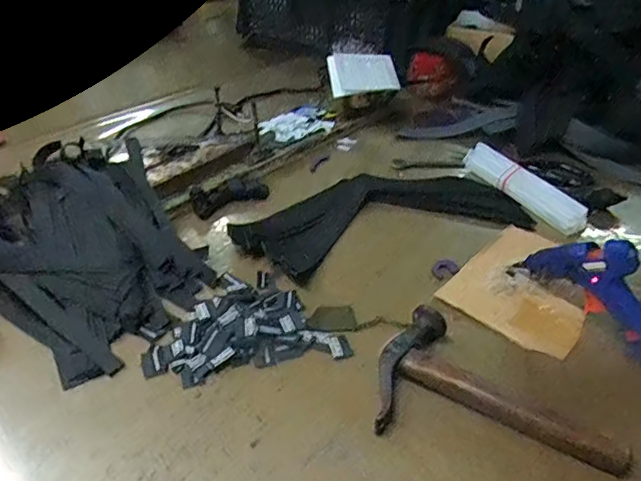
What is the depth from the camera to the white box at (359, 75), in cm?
78.9
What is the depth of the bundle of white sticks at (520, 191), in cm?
66.0
